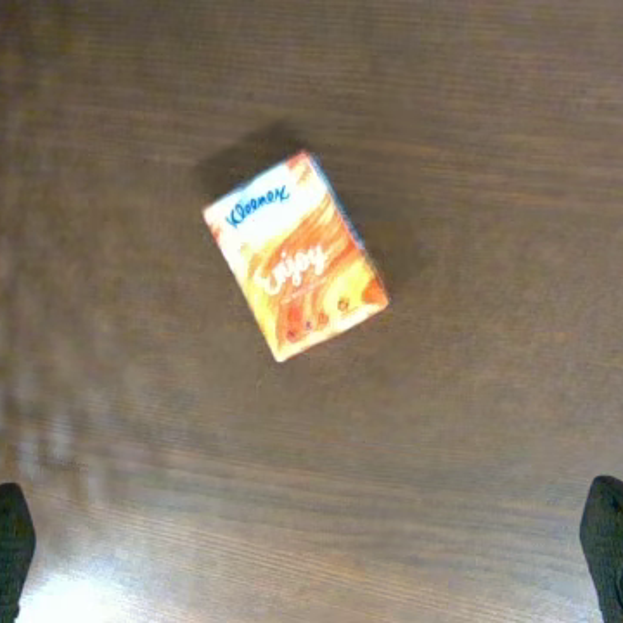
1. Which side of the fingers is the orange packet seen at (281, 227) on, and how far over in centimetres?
1.2 cm left
